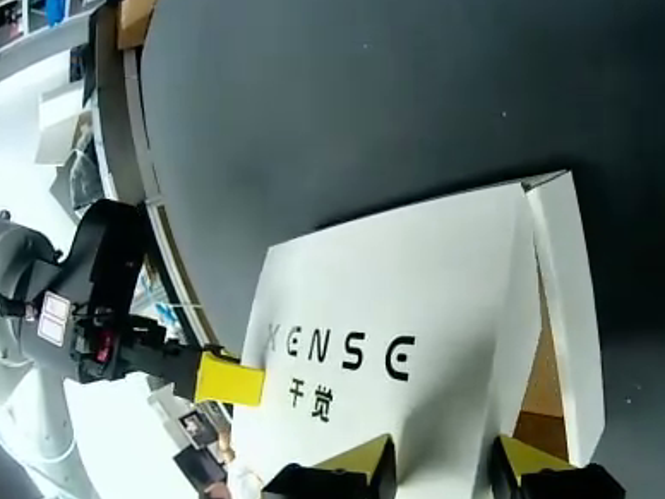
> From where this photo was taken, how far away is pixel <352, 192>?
23.2 centimeters from the camera.
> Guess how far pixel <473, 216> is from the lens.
Somewhere near 12.5 centimeters.
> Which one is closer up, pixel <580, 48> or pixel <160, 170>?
Pixel <580, 48> is closer.
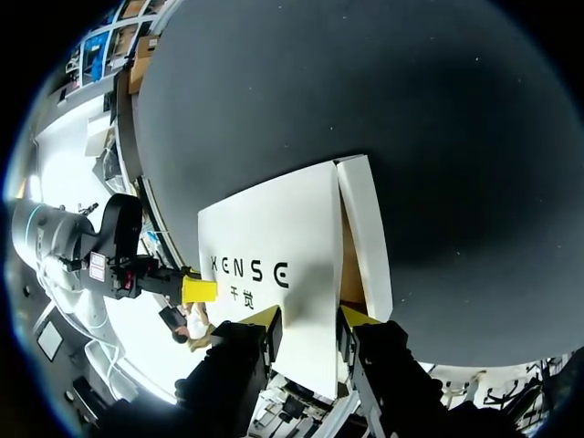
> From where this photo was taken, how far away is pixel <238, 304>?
15.6 centimeters from the camera.
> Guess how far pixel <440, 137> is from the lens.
Somewhere near 8.2 centimeters.
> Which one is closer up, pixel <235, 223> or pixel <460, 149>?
Pixel <460, 149> is closer.
